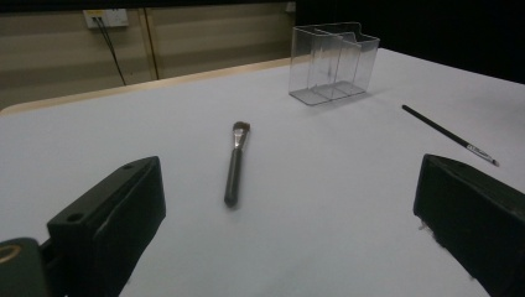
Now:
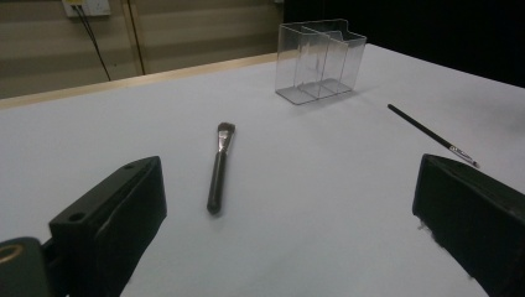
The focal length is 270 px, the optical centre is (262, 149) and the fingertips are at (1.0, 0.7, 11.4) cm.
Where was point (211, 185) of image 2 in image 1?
[227, 180]
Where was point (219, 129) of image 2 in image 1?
[235, 128]
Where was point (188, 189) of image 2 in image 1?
[205, 184]
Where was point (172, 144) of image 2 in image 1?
[186, 143]
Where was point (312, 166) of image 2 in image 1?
[326, 164]
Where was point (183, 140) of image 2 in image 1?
[199, 138]
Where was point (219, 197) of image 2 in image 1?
[236, 191]
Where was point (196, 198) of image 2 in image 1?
[212, 192]
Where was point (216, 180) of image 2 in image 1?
[232, 175]
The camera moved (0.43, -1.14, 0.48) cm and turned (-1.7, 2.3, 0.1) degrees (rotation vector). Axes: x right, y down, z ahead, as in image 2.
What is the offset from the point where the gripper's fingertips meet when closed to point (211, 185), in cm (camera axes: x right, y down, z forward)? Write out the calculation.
Same point in image 1: (227, 180)
Lens distortion: small
Corrected for the turn = (227, 180) rotated by (1.7, -2.3, -0.1) degrees = (216, 172)
Shift in y = 172 - 185 = -13 px
Pixels from centre = 172 - 149 = 23 px
Depth = (focal length * move down - pixels from centre * move ahead) / shift = (270 * (-1.14) - 23 * 0.48) / (-13) = (-307.8 - 11.04) / (-13) = -318.84 / (-13) = 24.5 cm
Right of the camera = (x - centre x) * depth / focal length = (211 - 262) * 24.5 / 270 = -4.6 cm
Down from the camera = (y - centre y) * depth / focal length = (185 - 149) * 24.5 / 270 = 3.3 cm
Offset = (right, down, depth) - fingertips = (-4.6, 3.3, 24.5) - (1.0, 0.7, 11.4) = (-5.6, 2.6, 13.1) cm
Would the fingertips close on that exact spot? no
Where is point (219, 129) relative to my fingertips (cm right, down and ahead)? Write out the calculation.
Same point in image 1: (235, 128)
Lens distortion: small
Corrected for the turn = (235, 128) rotated by (1.7, -2.3, -0.1) degrees = (224, 120)
Shift in y = 120 - 129 = -9 px, too small to triangulate
Depth ~ 31.9 cm
Right of the camera = (x - centre x) * depth / focal length = (219 - 262) * 31.9 / 270 = -5.1 cm
Down from the camera = (y - centre y) * depth / focal length = (129 - 149) * 31.9 / 270 = -2.4 cm
Offset = (right, down, depth) - fingertips = (-5.1, -2.4, 31.9) - (1.0, 0.7, 11.4) = (-6.1, -3.1, 20.5) cm
Would the fingertips close on that exact spot? no
